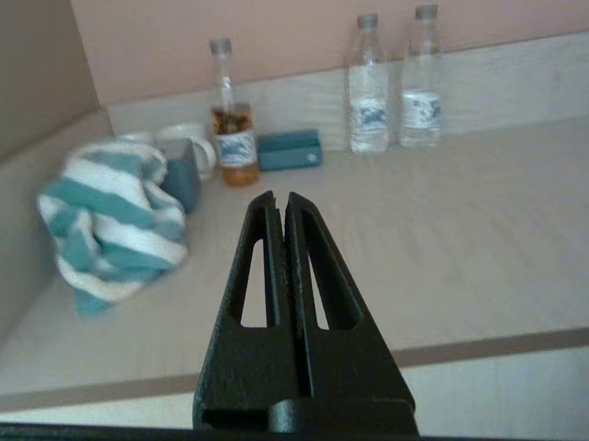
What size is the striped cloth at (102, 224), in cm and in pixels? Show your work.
Actual size ≈ 14.8 cm
Edges: (55, 241), (175, 199)
Size in pixels = √((175 − 55)² + (241 − 199)²) = 127 px
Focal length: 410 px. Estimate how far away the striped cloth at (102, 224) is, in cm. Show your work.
Depth = focal length × actual size ÷ size in pixels = 410 × 14.8 ÷ 127 = 47.8 cm
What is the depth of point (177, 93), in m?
0.739
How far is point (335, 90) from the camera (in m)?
0.726
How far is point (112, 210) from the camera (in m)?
0.457
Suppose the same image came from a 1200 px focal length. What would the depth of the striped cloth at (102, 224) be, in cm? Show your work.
Depth = focal length × actual size ÷ size in pixels = 1200 × 14.8 ÷ 127 = 139.8 cm
